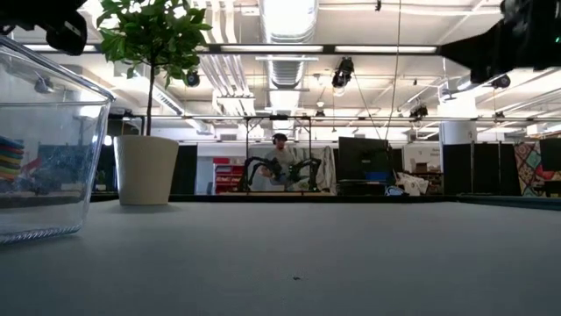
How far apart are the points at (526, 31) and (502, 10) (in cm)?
11.0
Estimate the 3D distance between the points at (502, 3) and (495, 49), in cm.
9.3
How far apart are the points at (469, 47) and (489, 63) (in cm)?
3.6
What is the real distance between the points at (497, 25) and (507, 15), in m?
0.064
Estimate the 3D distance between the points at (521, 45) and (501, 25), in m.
0.040
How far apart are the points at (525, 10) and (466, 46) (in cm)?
7.1
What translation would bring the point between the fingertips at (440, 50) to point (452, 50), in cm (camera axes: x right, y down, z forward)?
1.1, 0.5, -1.4
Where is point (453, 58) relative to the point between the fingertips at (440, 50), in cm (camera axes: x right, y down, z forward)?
1.9, 1.2, -0.1
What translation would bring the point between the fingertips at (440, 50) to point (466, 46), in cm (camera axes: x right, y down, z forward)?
2.6, 0.3, -2.2
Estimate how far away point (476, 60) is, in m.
0.413
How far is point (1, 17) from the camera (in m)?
0.350
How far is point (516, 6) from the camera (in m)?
0.403
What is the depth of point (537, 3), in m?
0.327
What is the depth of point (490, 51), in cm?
40.2
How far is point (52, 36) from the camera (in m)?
0.409
